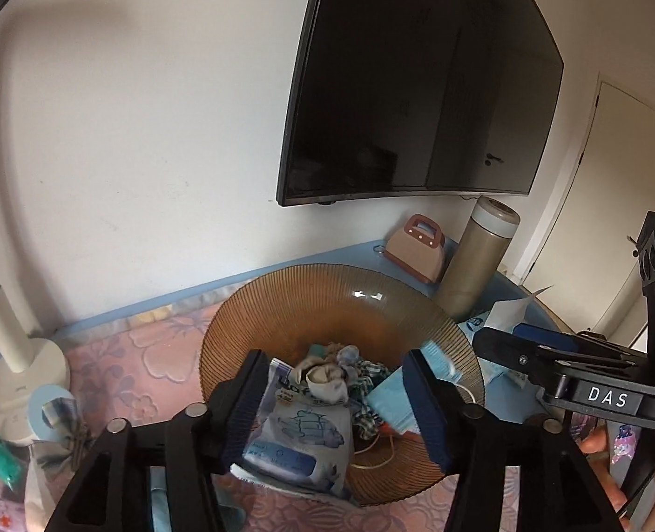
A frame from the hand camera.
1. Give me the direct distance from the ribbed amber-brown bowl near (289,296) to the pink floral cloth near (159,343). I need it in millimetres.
Around 167 mm
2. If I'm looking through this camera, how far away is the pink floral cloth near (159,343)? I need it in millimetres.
Around 282 mm
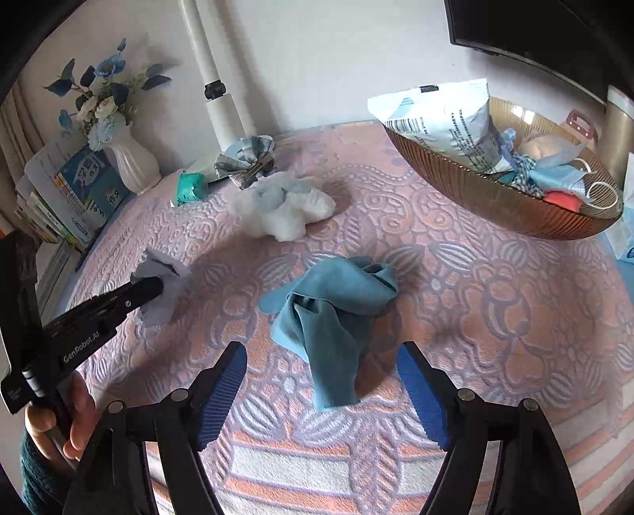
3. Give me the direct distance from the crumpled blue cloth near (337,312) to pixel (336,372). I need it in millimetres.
Around 33 mm
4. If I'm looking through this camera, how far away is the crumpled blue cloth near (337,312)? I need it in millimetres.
Around 134 mm
